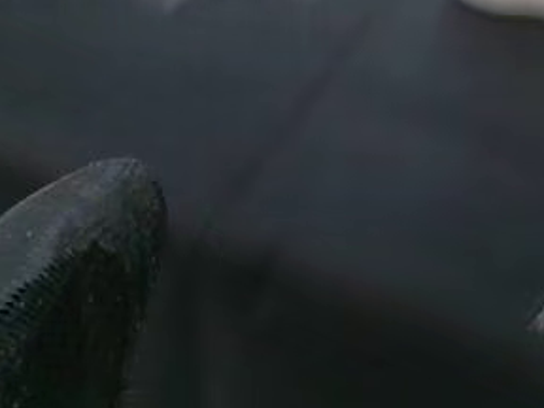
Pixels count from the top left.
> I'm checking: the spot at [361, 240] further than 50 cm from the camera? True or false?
false
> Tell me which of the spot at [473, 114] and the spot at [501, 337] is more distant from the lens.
spot at [473, 114]
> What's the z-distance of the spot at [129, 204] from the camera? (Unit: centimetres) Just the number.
9.1
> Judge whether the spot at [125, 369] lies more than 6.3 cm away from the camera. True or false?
true
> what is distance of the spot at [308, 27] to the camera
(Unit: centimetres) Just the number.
29.5
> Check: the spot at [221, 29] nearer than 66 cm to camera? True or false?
true
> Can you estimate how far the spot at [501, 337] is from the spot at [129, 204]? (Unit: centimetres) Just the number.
13.6
